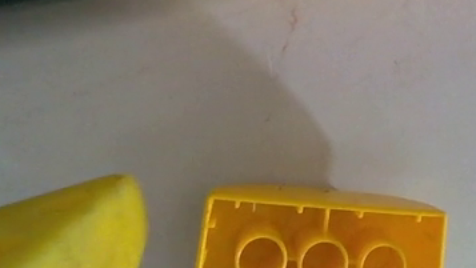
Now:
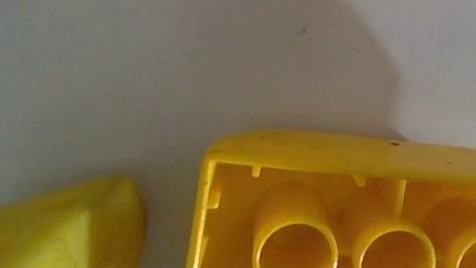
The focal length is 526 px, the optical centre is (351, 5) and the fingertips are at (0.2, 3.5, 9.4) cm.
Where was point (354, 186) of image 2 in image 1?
[297, 214]
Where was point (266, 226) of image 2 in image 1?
[243, 239]
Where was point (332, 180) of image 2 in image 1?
[285, 212]
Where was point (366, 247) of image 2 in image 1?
[304, 252]
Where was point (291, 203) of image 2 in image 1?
[259, 225]
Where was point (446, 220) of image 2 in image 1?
[355, 236]
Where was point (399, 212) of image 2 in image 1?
[325, 230]
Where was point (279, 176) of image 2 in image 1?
[252, 208]
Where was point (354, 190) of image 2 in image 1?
[298, 218]
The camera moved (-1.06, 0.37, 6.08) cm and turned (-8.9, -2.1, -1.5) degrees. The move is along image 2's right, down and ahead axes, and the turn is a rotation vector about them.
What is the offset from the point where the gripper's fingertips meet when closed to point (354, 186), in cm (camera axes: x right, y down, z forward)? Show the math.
In image 1: (297, 214)
Lens distortion: small
Corrected for the turn = (297, 214) rotated by (8.9, 2.1, 1.5) degrees = (314, 123)
Disparity in y = 123 - 186 = -63 px
Pixels from centre = 123 - 5 = 118 px
Depth = (focal length × move down - pixels from centre × move ahead) / disparity = (526 × 0.37 - 118 × 6.08) / (-63) = (194.62 - 717.44) / (-63) = -522.82 / (-63) = 8.3 cm
Right of the camera = (x - centre x) × depth / focal length = (354 - 351) × 8.3 / 526 = 0.0 cm
Down from the camera = (y - centre y) × depth / focal length = (186 - 5) × 8.3 / 526 = 2.9 cm
From the fingertips = (right, down, depth) - fingertips = (0.0, 2.9, 8.3) - (0.2, 3.5, 9.4) = (-0.2, -0.6, -1.1) cm
Is that point where the fingertips would close? maybe
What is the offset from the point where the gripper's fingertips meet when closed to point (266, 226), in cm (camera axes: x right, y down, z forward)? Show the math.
In image 1: (243, 239)
Lens distortion: small
Corrected for the turn = (243, 239) rotated by (8.9, 2.1, 1.5) degrees = (263, 143)
Disparity in y = 143 - 226 = -83 px
Pixels from centre = 143 - 5 = 138 px
Depth = (focal length × move down - pixels from centre × move ahead) / disparity = (526 × 0.37 - 138 × 6.08) / (-83) = (194.62 - 839.04) / (-83) = -644.42 / (-83) = 7.8 cm
Right of the camera = (x - centre x) × depth / focal length = (266 - 351) × 7.8 / 526 = -1.3 cm
Down from the camera = (y - centre y) × depth / focal length = (226 - 5) × 7.8 / 526 = 3.3 cm
From the fingertips = (right, down, depth) - fingertips = (-1.3, 3.3, 7.8) - (0.2, 3.5, 9.4) = (-1.5, -0.2, -1.6) cm
Is that point where the fingertips would close? yes
